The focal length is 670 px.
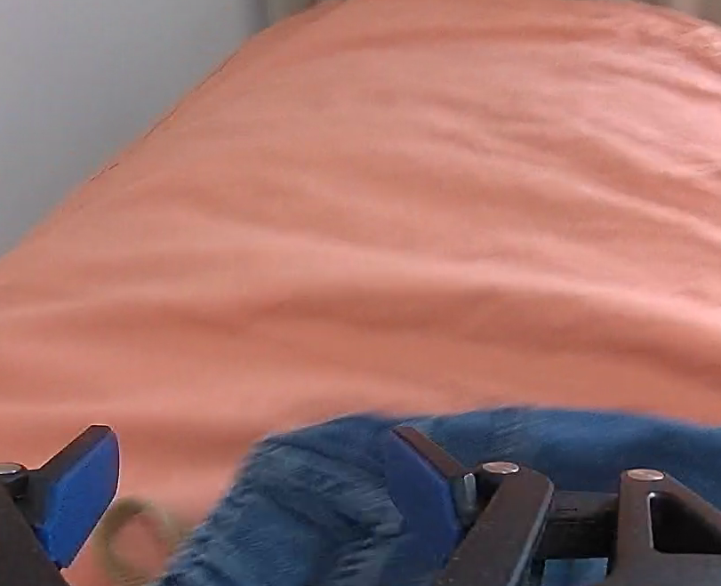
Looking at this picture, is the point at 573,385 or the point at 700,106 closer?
the point at 573,385

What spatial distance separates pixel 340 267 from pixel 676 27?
0.751m

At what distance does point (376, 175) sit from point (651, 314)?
0.215m

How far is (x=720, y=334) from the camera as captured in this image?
0.350 meters

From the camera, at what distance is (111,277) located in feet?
1.236

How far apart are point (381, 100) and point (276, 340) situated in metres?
0.308

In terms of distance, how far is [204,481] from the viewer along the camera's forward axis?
0.895 ft

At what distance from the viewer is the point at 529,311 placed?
359 mm

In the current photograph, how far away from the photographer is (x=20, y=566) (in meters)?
0.067

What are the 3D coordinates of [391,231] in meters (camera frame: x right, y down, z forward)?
(0.020, -0.038, 0.416)

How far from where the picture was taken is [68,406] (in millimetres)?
298

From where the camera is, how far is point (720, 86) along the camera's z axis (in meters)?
0.657

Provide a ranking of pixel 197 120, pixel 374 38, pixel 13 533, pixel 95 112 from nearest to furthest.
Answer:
pixel 13 533 → pixel 197 120 → pixel 374 38 → pixel 95 112

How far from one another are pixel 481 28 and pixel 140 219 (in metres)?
0.504

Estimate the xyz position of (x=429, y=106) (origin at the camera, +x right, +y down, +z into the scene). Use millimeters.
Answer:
(64, -162, 563)

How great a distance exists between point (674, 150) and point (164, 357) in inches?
17.81

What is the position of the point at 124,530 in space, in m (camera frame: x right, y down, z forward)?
(-0.095, 0.100, 0.251)

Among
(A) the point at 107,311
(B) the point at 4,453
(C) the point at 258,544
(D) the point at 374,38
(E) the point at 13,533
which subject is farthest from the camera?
(D) the point at 374,38

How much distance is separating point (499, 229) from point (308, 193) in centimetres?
13.2

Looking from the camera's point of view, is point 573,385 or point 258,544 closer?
point 258,544

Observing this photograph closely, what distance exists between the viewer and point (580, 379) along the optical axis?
1.057 ft

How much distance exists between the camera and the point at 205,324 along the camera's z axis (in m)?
0.343

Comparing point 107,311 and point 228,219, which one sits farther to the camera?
point 228,219
